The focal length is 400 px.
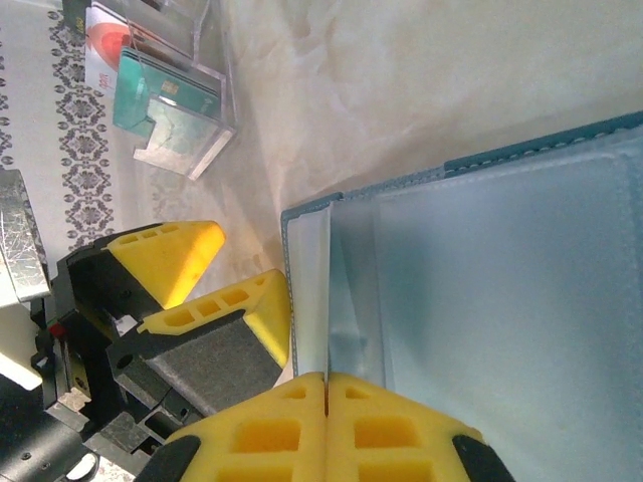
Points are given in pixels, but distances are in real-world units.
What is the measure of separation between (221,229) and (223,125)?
63 millimetres

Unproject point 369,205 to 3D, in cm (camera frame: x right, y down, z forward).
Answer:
(1.5, -1.3, 12.8)

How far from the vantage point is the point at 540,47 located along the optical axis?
3.12 inches

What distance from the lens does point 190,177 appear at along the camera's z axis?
31.4 centimetres

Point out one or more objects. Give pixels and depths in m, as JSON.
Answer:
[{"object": "card holder", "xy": [482, 301], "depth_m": 0.092}]

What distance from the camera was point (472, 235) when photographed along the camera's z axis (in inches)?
3.67

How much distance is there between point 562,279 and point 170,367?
0.397 ft

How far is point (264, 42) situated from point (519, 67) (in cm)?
13.9

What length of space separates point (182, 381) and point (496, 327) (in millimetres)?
107

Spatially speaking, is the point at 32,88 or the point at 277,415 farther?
the point at 32,88

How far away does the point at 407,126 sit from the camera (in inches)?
4.45

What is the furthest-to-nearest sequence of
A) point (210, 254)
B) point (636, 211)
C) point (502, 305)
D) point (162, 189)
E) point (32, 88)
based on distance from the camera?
point (32, 88) → point (162, 189) → point (210, 254) → point (502, 305) → point (636, 211)

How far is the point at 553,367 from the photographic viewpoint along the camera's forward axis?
7.9 cm

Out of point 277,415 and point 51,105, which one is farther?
point 51,105

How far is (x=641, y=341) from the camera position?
2.61 inches

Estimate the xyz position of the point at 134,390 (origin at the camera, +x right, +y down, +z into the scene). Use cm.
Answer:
(-6.5, 5.0, 13.5)

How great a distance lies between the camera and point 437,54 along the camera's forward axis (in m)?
0.102

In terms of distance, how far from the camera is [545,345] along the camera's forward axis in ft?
0.262
